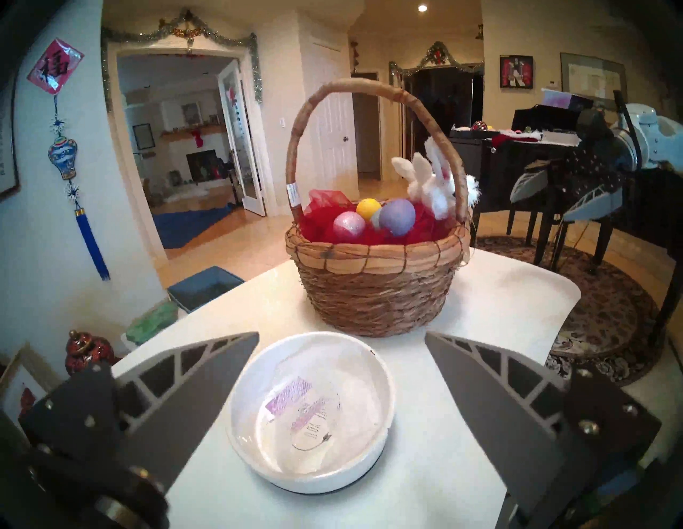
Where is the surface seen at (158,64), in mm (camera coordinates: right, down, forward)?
(-2162, -2353, 2459)

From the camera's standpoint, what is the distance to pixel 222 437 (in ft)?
0.72

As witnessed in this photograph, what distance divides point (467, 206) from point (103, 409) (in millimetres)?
351

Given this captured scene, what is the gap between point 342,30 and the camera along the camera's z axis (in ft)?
10.16

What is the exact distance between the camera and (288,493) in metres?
0.18

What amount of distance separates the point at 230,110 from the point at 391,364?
409.4cm

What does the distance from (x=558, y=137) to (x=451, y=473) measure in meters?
1.24

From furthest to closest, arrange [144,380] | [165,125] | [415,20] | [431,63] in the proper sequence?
[165,125]
[431,63]
[415,20]
[144,380]

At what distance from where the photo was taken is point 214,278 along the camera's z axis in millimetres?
1574

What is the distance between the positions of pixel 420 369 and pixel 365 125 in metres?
4.99

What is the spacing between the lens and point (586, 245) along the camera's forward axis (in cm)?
200.3

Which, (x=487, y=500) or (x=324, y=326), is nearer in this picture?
(x=487, y=500)

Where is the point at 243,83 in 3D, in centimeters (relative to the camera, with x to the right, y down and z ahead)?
(-119.4, -220.3, 287.7)

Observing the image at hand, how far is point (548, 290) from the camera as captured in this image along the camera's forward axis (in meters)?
0.37

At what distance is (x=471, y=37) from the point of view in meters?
3.08

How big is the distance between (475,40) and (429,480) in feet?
15.81

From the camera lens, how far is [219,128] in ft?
13.33

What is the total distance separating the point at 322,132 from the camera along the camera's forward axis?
3078mm

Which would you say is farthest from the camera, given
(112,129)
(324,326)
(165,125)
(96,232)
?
(165,125)

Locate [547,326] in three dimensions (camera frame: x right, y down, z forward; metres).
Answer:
(0.270, 0.082, 0.306)

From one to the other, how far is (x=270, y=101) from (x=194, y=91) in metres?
1.77

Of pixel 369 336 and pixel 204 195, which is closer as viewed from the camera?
pixel 369 336

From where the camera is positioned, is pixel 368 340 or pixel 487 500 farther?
pixel 368 340
